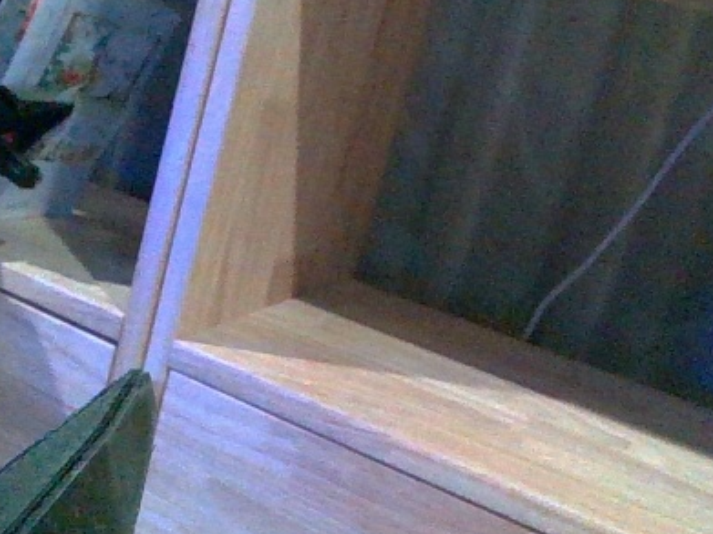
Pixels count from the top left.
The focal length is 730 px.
Q1. i need the depth for pixel (x=148, y=246)
I need it in millimeters. Tell me briefly.
A1. 448 mm from the camera.

Q2. What's the depth of pixel (x=227, y=376) in this frame (millimeters)? Tell me briefly.
A2. Its depth is about 440 mm.

Q3. Measure pixel (x=79, y=164) to pixel (x=84, y=511), straight line. I need it in millimeters. Tell me briefly.
A3. 577 mm or so.

Q4. Tell me the distance from the viewpoint to pixel (x=465, y=363). I need it in millimeters. Tell me briefly.
A4. 576 mm, roughly.

